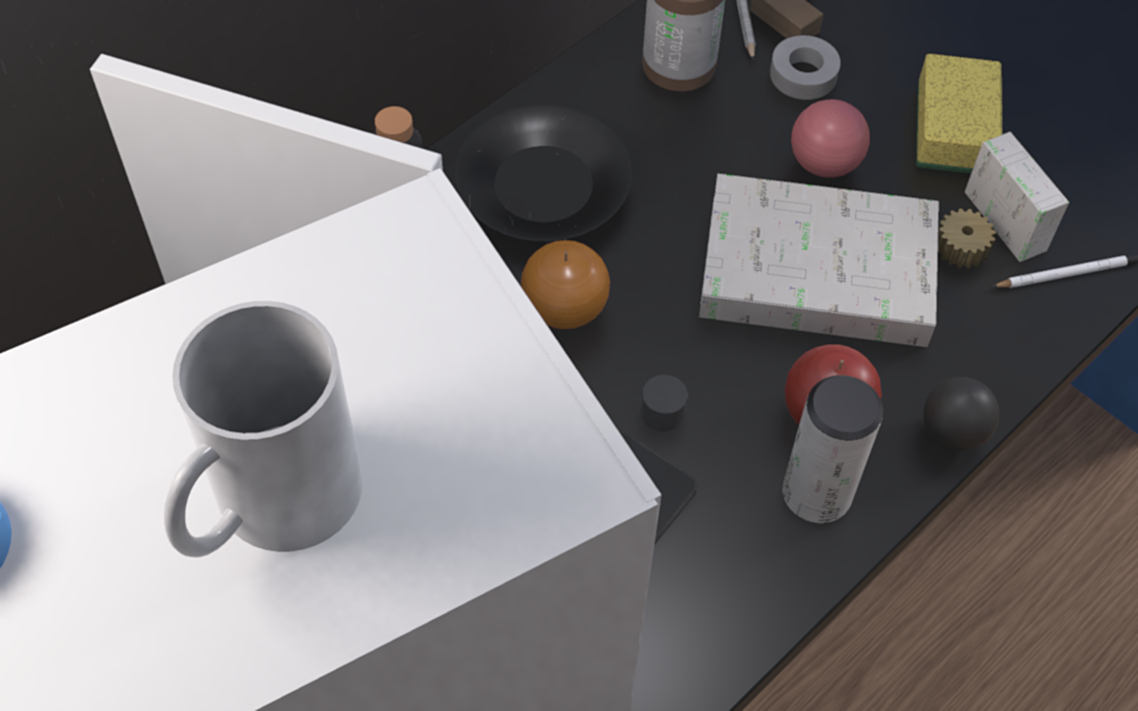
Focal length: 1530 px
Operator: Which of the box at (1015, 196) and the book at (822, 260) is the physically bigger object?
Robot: The book
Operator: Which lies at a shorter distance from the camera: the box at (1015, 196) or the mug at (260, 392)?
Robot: The mug
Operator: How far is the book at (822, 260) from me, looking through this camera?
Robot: About 125 cm
